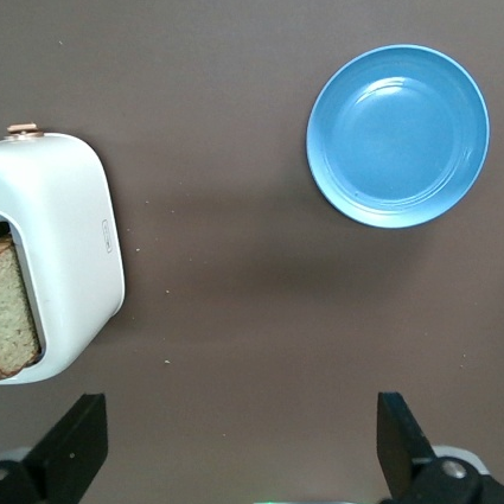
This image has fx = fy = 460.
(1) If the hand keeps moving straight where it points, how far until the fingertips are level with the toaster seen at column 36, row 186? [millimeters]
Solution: 239 mm.
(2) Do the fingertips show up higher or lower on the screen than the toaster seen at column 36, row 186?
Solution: Lower.
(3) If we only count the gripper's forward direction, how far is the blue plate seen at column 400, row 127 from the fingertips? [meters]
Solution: 0.366 m.
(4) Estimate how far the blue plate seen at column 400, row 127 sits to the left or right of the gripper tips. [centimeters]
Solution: 15.3 cm to the right.
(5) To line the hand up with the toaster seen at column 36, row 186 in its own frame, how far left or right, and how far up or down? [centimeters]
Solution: 19.5 cm to the left, 7.7 cm up.
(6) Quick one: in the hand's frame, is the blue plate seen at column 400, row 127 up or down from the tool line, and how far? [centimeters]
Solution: 14.4 cm up.
